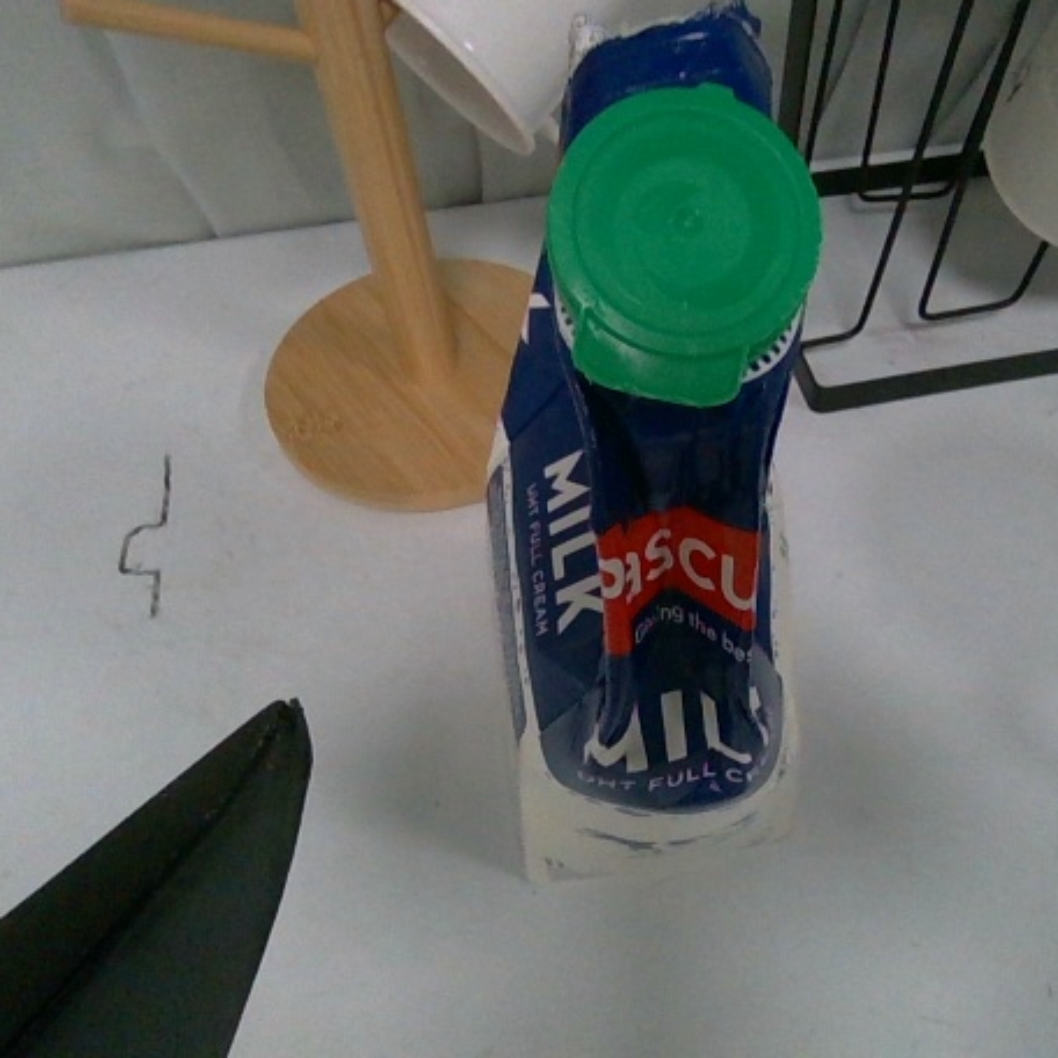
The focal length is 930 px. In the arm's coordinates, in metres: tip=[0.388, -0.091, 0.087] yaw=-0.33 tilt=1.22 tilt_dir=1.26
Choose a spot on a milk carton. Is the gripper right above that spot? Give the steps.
Milk carton: at (655, 548)
Going straight down, the gripper lands at: (634, 1032)
Offset right in the picture ≈ 0.000 m
Offset up in the picture ≈ 0.022 m
Picture right, in the arm's axes = (cos(yaw), sin(yaw)) = (cos(-0.33), sin(-0.33)) = (0.946, -0.324)
Picture up, in the arm's axes = (-sin(yaw), cos(yaw)) = (0.324, 0.946)
Move = offset right × picture right + offset up × picture up = 0.000 × (0.946, -0.324) + 0.022 × (0.324, 0.946) = (0.007, 0.021) m
Target = tip + move = (0.388, -0.091) + (0.007, 0.021) = (0.395, -0.070) m
Length of the move = √(0.007² + 0.021²) = 0.022 m
Lined up (within 0.02 m)? 0.022 ≥ 0.02, so no
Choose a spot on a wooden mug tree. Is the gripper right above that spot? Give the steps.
Wooden mug tree: at (365, 223)
Going straight down, the gripper lands at: (634, 1032)
Offset right in the picture ≈ -0.079 m
Offset up in the picture ≈ 0.201 m
Picture right, in the arm's axes = (cos(yaw), sin(yaw)) = (cos(-0.33), sin(-0.33)) = (0.946, -0.324)
Picture up, in the arm's axes = (-sin(yaw), cos(yaw)) = (0.324, 0.946)
Move = offset right × picture right + offset up × picture up = -0.079 × (0.946, -0.324) + 0.201 × (0.324, 0.946) = (-0.010, 0.216) m
Target = tip + move = (0.388, -0.091) + (-0.010, 0.216) = (0.378, 0.125) m
Length of the move = √((-0.010)² + 0.216²) = 0.216 m
Lined up (within 0.02 m)? 0.216 ≥ 0.02, so no
